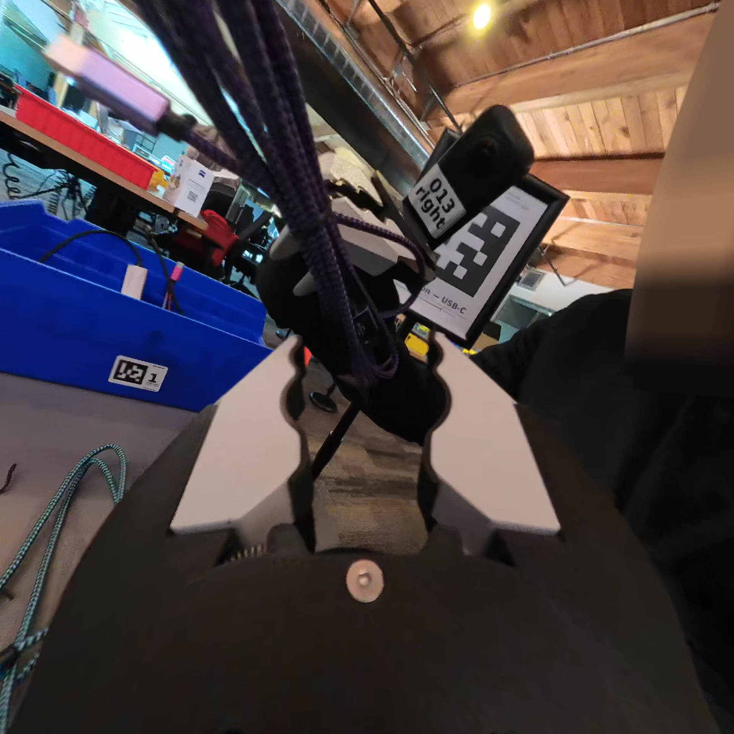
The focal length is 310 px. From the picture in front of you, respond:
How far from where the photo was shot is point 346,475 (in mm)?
1714

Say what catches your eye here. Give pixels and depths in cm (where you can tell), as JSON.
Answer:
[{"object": "teal cable", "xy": [64, 499]}, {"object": "blue bin", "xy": [119, 317], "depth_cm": 25.8}]

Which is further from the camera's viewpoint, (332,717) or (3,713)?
(3,713)

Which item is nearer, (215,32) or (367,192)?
(215,32)

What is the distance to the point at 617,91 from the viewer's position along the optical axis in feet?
7.461

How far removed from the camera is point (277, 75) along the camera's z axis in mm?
68

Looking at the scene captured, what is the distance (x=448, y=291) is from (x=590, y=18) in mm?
3390

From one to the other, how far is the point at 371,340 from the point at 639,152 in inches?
175.41

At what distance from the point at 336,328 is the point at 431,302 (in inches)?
19.52

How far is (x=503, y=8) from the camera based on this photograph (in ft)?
8.430

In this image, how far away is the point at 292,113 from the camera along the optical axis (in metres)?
0.075

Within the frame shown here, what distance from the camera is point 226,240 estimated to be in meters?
2.156

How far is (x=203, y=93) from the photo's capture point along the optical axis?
64mm

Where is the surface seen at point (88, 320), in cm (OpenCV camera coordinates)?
(-22.7, -3.8, 25.1)

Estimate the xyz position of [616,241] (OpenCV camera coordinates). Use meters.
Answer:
(3.447, -1.736, 4.256)

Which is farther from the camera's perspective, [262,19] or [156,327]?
[156,327]

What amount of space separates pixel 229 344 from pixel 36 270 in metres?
0.140

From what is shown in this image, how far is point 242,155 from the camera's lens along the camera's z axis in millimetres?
77
